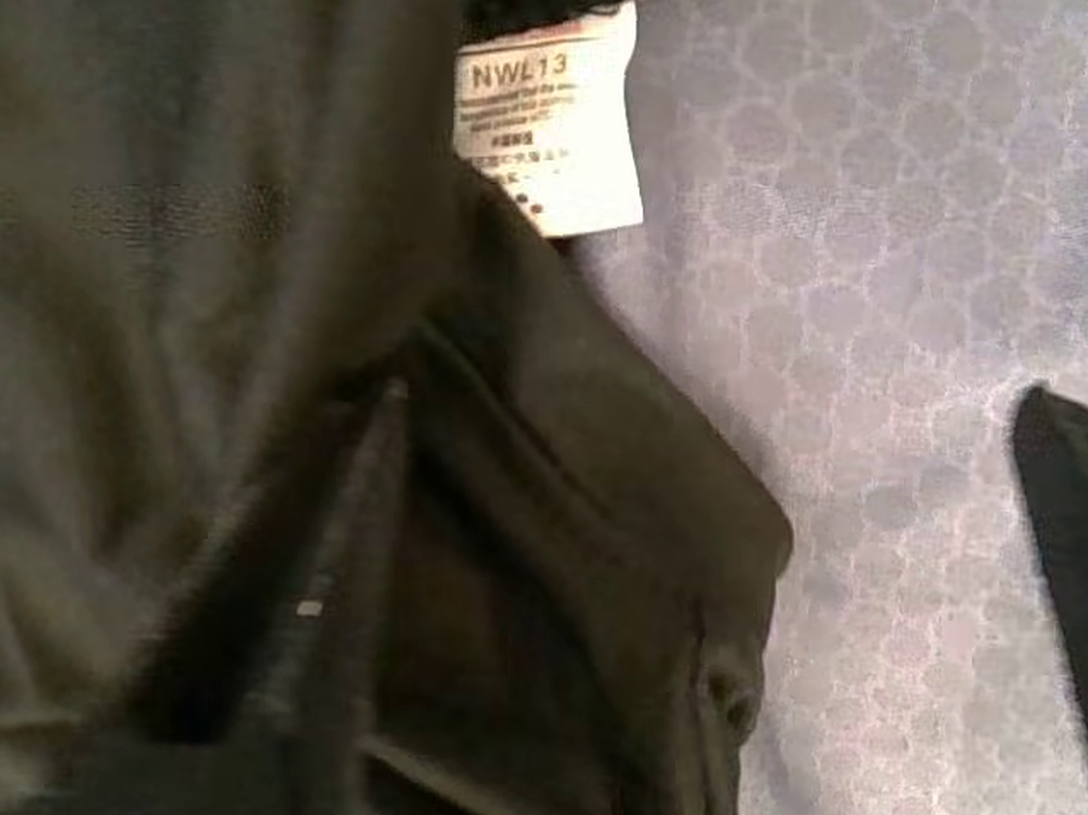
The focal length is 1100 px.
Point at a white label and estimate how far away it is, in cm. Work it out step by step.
Pixel: (551, 118)
Endpoints: (543, 27), (551, 237)
Size in pixels = √((551 − 543)² + (237 − 27)²) = 210 px
Real size ≈ 2.5 cm
Depth = focal length × real size ÷ size in pixels = 1100 × 2.5 ÷ 210 = 13.1 cm
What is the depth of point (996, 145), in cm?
13.6
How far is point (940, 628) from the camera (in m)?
0.161
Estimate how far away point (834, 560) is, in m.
0.158
